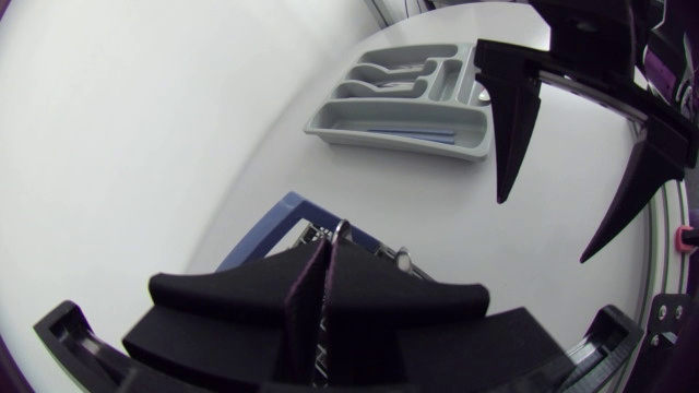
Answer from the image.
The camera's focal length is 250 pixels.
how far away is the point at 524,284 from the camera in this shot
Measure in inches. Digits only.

7.6

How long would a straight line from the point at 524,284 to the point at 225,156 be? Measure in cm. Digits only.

73.7

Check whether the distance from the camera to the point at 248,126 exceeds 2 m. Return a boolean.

False

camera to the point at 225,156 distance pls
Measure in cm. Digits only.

67.1

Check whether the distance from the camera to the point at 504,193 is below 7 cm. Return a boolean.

False

